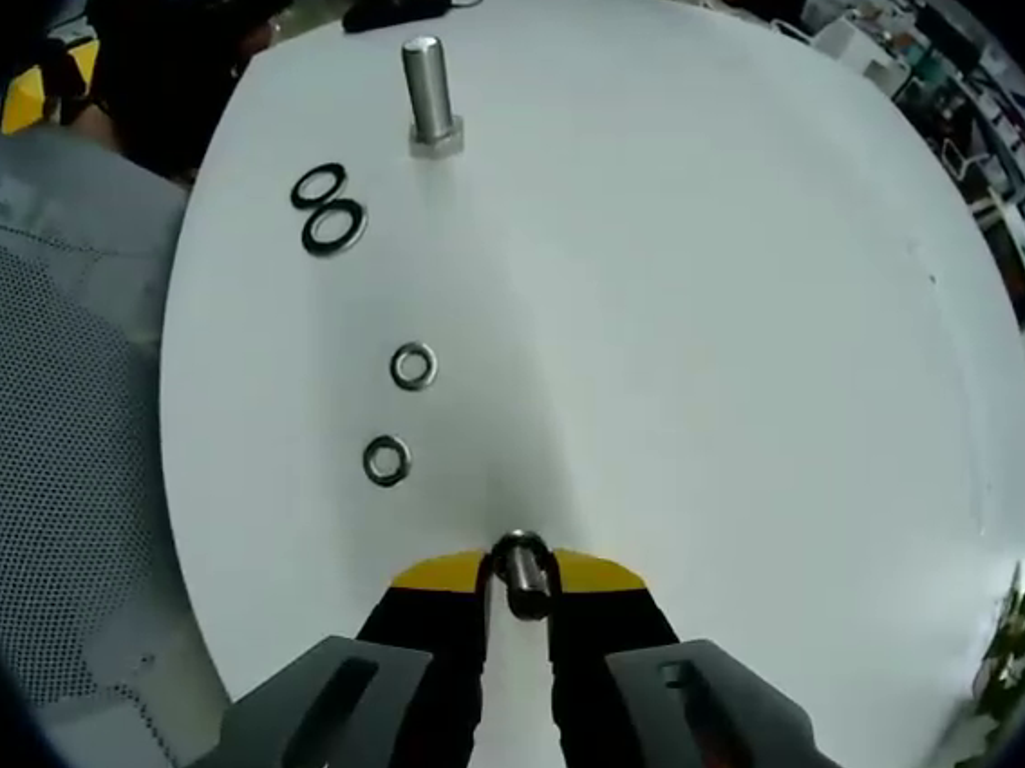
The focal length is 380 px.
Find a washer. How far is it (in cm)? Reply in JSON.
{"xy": [414, 349], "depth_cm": 15.2}
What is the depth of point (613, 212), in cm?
17.0
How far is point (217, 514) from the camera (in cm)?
13.3
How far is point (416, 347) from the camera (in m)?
0.152
